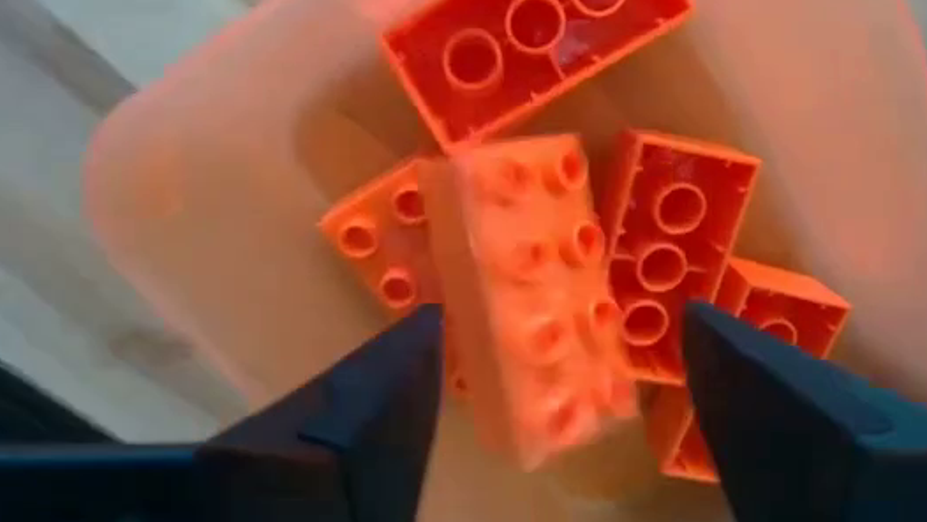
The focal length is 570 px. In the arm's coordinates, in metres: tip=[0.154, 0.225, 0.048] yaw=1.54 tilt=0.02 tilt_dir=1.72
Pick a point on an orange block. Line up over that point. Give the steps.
Orange block: at (534, 305)
Where the gripper would land: (564, 310)
Offset right in the image ≈ -0.006 m
Offset up in the image ≈ 0.002 m
Image right, in the arm's axes = (cos(yaw), sin(yaw)) = (cos(1.54), sin(1.54)) = (0.031, 1.000)
Image up, in the arm's axes = (-sin(yaw), cos(yaw)) = (-1.000, 0.031)
Move = offset right × image right + offset up × image up = -0.006 × (0.031, 1.000) + 0.002 × (-1.000, 0.031) = (-0.002, -0.006) m
New position = tip + move = (0.154, 0.225) + (-0.002, -0.006) = (0.152, 0.219) m
Distance to move = √((-0.002)² + (-0.006)²) = 0.006 m
Lined up before the move (within 0.02 m)? 0.006 < 0.02, so yes
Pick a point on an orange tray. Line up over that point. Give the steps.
Orange tray: at (855, 138)
Where the gripper would land: (564, 310)
Offset right in the image ≈ 0.089 m
Offset up in the image ≈ 0.024 m
Image right, in the arm's axes = (cos(yaw), sin(yaw)) = (cos(1.54), sin(1.54)) = (0.031, 1.000)
Image up, in the arm's axes = (-sin(yaw), cos(yaw)) = (-1.000, 0.031)
Move = offset right × image right + offset up × image up = 0.089 × (0.031, 1.000) + 0.024 × (-1.000, 0.031) = (-0.021, 0.090) m
New position = tip + move = (0.154, 0.225) + (-0.021, 0.090) = (0.133, 0.315) m
Distance to move = √((-0.021)² + 0.090²) = 0.092 m
Lined up before the move (within 0.02 m)? 0.092 ≥ 0.02, so no
